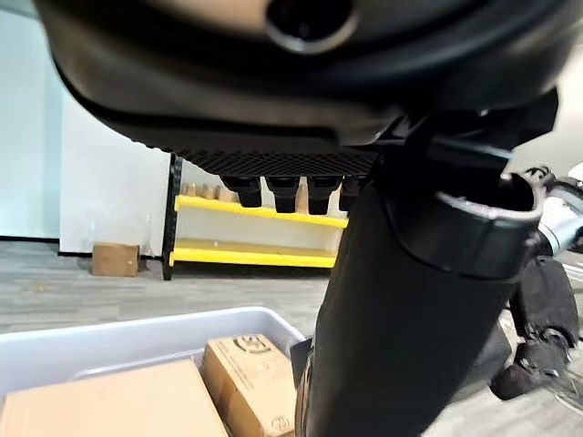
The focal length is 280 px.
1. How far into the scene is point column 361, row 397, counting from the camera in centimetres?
7.7 centimeters
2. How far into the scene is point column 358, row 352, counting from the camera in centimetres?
7.2 centimeters
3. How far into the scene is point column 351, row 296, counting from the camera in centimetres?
7.0 centimeters
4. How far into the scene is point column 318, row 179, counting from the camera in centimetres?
10.9 centimeters
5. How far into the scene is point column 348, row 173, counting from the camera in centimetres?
8.4 centimeters
